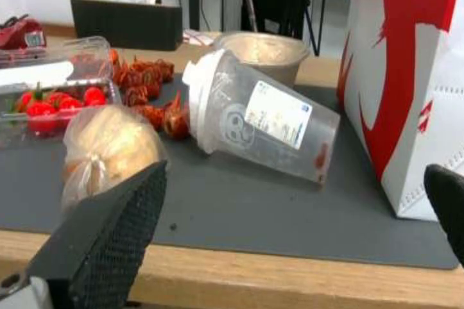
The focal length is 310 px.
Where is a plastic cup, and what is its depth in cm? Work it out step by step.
Position in the image: (246, 115)
Endpoints: (188, 94), (335, 133)
Span in pixels = √((335 - 188)² + (133 - 94)²) = 152 px
Actual span ≈ 15.4 cm
Distance = focal length · actual span / span in pixels = 310 · 15.4 / 152 = 31.4 cm
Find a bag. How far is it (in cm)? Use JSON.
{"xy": [458, 65], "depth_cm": 24.5}
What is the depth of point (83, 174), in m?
0.25
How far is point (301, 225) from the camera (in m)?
0.28
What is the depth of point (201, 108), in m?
0.32
